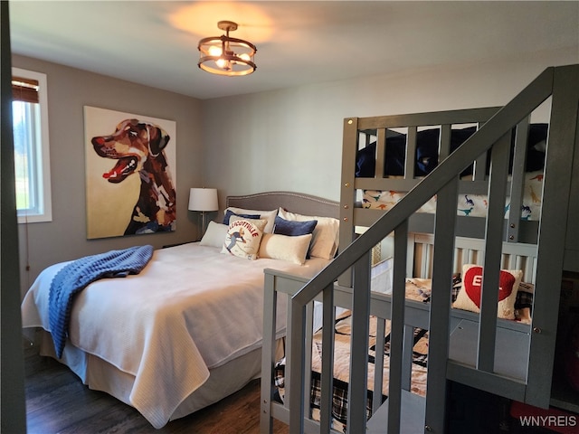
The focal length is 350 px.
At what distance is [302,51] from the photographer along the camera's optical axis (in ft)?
8.85

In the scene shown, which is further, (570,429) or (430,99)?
(430,99)

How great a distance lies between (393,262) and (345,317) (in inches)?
59.7

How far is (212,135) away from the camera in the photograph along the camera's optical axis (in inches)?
176

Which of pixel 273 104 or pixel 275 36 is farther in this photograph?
pixel 273 104

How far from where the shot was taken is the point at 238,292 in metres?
2.33

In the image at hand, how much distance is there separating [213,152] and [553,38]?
3475mm

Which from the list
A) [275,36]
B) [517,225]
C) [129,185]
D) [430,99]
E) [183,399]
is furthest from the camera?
[129,185]

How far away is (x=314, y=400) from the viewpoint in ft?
5.46

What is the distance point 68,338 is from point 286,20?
8.14 feet

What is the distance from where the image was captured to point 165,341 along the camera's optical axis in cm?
187

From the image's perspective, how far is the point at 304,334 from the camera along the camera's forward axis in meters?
1.22

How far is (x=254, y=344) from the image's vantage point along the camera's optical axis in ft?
7.75

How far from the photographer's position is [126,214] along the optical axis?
12.4ft

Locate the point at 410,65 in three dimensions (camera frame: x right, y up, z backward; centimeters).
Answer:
(102, 128, -297)

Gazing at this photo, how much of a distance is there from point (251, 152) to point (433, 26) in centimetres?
241

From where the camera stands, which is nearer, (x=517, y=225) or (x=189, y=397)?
(x=517, y=225)

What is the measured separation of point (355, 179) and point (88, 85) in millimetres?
3136

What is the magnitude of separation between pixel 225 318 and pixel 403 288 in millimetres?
1466

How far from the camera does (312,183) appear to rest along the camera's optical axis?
371 cm

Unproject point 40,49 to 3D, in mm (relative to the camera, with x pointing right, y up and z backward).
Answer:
(-1994, 1342, -2812)

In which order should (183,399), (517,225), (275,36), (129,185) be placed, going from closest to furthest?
1. (517,225)
2. (183,399)
3. (275,36)
4. (129,185)

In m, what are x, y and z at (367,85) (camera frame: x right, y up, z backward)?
(0.74, 1.24, -3.30)
